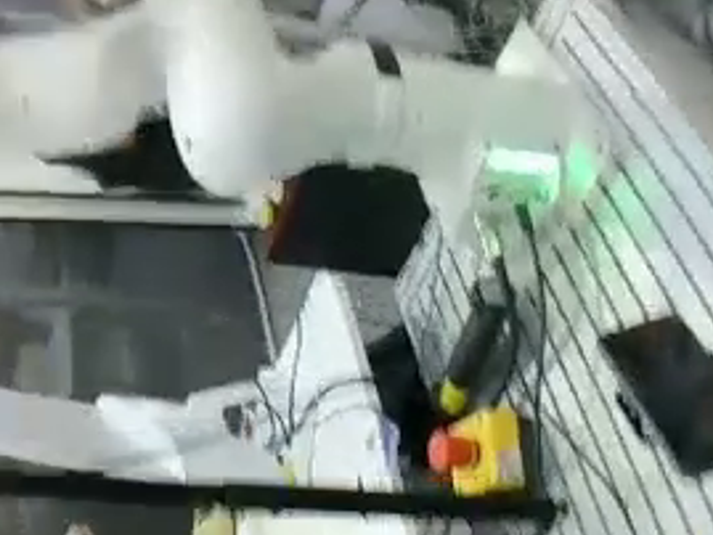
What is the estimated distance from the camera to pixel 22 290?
3.540 metres

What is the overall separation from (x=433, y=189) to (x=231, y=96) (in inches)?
10.69

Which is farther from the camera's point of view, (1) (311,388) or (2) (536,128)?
(1) (311,388)

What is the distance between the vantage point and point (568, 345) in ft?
3.043

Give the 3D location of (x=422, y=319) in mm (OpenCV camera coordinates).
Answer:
(83, 63, 1198)

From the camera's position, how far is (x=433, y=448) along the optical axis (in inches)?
37.75

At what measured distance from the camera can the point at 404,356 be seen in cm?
120.6

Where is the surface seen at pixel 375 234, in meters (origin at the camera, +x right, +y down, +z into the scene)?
(0.047, -0.084, 2.422)

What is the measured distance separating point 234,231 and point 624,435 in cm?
343.8

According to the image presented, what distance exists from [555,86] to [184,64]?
1.235 feet

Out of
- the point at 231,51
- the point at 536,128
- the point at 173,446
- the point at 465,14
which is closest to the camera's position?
the point at 231,51

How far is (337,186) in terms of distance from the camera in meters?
2.358

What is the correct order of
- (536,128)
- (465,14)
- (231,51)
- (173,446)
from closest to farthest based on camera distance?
(231,51)
(536,128)
(173,446)
(465,14)

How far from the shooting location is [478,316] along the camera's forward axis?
101.2cm

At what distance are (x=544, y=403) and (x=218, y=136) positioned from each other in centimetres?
41.1

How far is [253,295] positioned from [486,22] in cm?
196.0

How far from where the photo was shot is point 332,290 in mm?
1215

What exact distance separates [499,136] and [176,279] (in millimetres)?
3084

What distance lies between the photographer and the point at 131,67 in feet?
2.783

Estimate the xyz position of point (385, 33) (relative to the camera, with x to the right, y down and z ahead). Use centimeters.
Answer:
(7.6, -57.9, 233.6)

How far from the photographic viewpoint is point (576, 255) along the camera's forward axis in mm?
937
